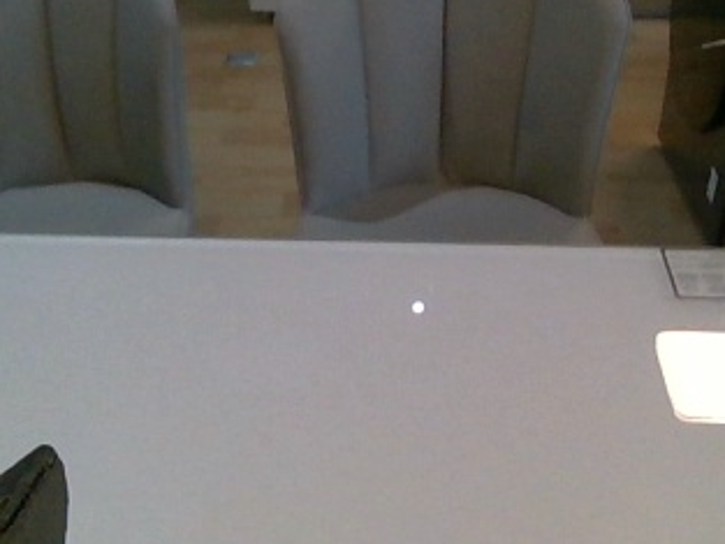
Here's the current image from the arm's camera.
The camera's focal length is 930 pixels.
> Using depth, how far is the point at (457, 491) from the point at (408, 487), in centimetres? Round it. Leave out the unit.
3
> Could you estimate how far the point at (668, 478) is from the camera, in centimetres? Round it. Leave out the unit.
58
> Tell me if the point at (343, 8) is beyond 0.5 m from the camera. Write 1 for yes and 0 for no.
1
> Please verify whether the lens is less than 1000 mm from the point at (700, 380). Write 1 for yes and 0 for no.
1
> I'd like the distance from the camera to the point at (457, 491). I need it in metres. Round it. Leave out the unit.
0.58
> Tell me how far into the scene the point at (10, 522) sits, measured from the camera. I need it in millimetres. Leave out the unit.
85
